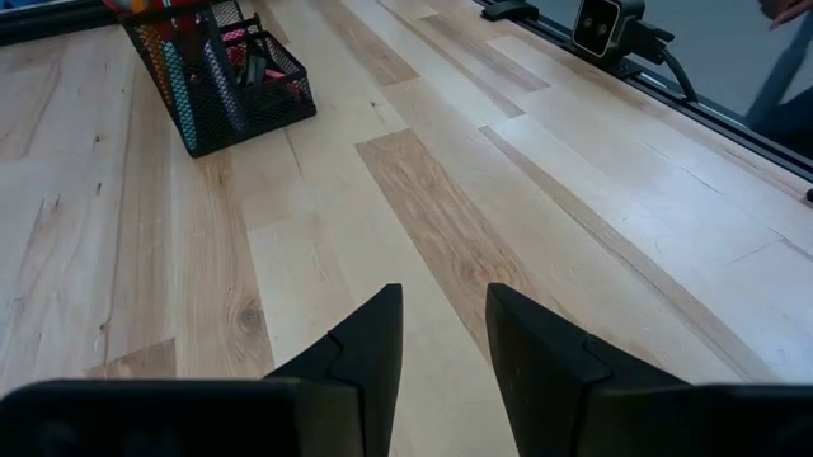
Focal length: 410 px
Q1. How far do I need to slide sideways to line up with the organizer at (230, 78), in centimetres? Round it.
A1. 14 left

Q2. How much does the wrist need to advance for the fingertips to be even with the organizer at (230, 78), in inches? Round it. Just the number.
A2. 9

